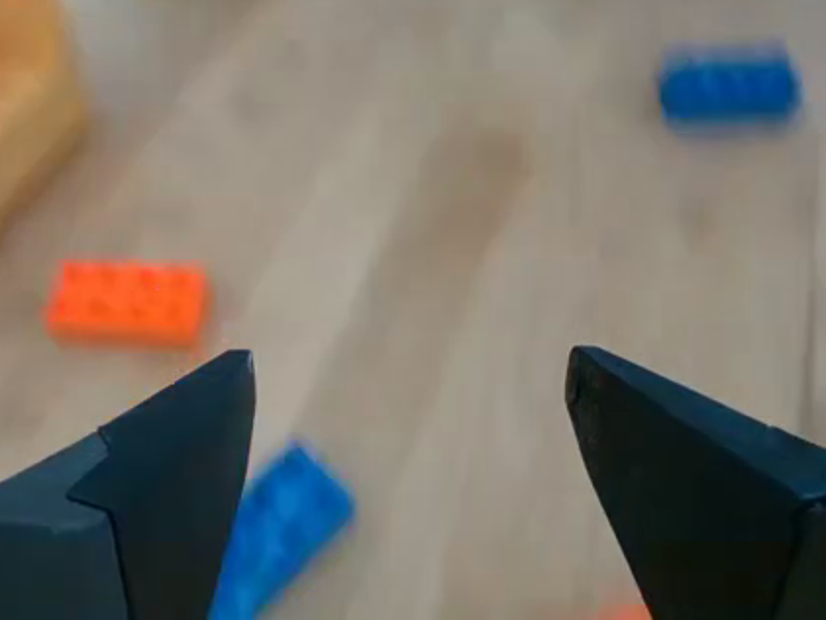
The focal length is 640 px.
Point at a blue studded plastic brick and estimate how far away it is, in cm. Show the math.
Pixel: (724, 87)
Edges: (660, 88), (799, 83)
Apparent size = √((799 − 660)² + (88 − 83)²) = 139 px
Actual size ≈ 6.8 cm
Depth = focal length × actual size ÷ apparent size = 640 × 6.8 ÷ 139 = 31.3 cm
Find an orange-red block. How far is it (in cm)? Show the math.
Pixel: (136, 303)
Edges: (54, 293), (204, 307)
Apparent size = √((204 − 54)² + (307 − 293)²) = 151 px
Actual size ≈ 6.6 cm
Depth = focal length × actual size ÷ apparent size = 640 × 6.6 ÷ 151 = 28.0 cm
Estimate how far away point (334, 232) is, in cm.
30.6
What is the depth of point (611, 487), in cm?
9.1
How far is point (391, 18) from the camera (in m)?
0.387
